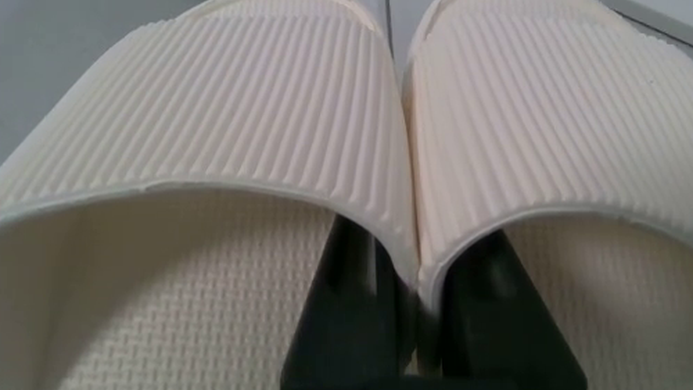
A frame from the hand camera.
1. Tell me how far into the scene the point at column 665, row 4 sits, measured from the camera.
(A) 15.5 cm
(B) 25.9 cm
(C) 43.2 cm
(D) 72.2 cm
B
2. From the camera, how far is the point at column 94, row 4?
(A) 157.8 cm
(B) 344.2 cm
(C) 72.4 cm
A
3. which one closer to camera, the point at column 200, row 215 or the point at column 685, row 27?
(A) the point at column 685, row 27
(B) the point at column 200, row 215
B
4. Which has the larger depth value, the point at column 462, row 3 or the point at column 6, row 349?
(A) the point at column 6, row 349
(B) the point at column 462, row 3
B
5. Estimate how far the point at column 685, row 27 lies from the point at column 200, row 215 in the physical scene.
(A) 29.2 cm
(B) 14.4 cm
A
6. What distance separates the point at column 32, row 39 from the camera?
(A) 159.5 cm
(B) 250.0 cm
A
